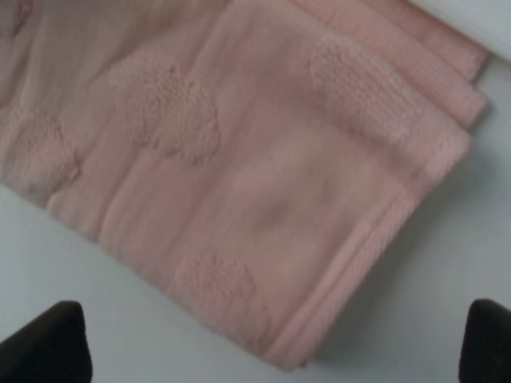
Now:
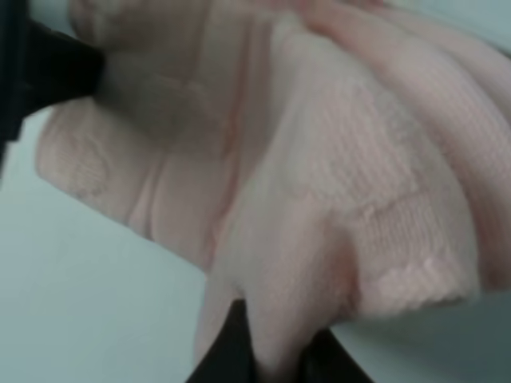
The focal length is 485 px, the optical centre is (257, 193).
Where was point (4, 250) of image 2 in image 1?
out of view
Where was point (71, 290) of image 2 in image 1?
out of view
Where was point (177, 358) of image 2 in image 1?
out of view
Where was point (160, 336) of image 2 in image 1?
out of view
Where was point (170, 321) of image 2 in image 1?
out of view
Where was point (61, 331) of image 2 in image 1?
out of view
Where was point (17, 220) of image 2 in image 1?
out of view
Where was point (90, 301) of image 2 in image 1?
out of view
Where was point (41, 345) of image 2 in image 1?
out of view
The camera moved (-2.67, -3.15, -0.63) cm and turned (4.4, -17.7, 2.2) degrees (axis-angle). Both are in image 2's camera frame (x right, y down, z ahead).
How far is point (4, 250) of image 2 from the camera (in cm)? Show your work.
In image 1: out of view, so can't triangulate
Depth by eye: about 28.0 cm
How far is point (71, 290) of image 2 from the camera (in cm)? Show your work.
In image 1: out of view, so can't triangulate
Depth by eye: about 26.6 cm
